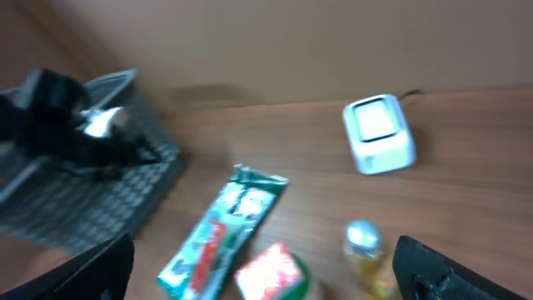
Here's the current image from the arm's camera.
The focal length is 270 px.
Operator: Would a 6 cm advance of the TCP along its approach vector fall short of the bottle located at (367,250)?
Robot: Yes
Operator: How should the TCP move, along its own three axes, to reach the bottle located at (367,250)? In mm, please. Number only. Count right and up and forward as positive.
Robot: (103, -133, 132)
